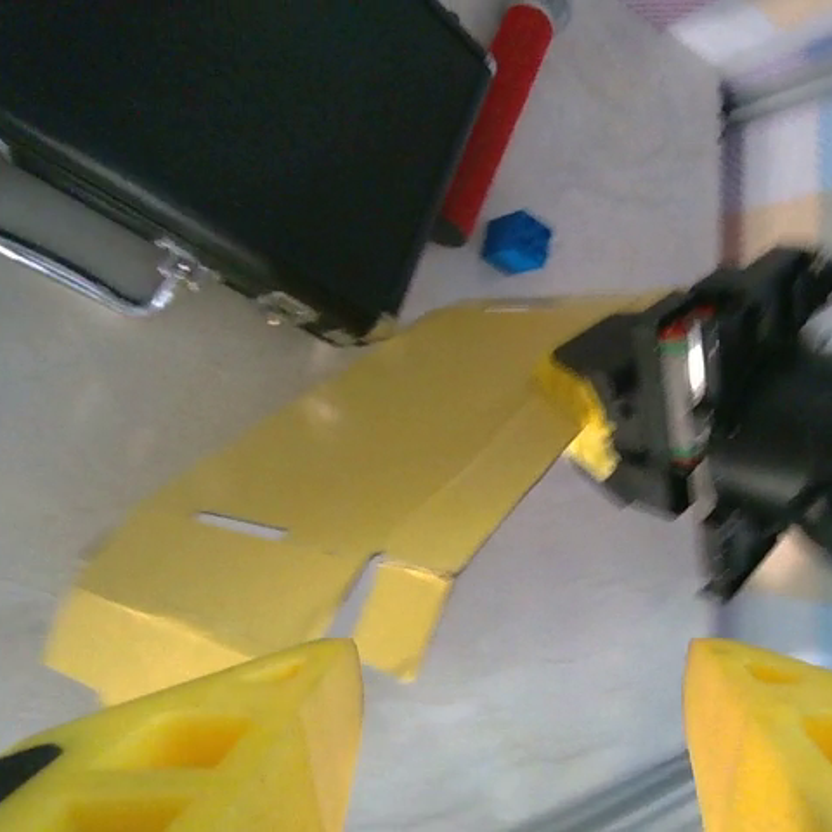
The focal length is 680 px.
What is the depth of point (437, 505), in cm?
21.1
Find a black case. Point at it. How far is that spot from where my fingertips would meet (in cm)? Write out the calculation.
Where the fingertips would meet: at (524, 676), depth ~ 9.3 cm
Black case: at (276, 137), depth ~ 33.0 cm
Ahead = object depth - fingertip depth = 33.0 - 9.3 = 23.7 cm
Right of the fingertips ~ -11.9 cm
Down from the fingertips ~ -17.2 cm
Total distance = sqrt(ahead**2 + right**2 + down**2) = sqrt(23.7**2 + (-11.9)**2 + (-17.2)**2) = 31.6 cm
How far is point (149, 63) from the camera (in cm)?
29.1
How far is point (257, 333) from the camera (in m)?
0.388
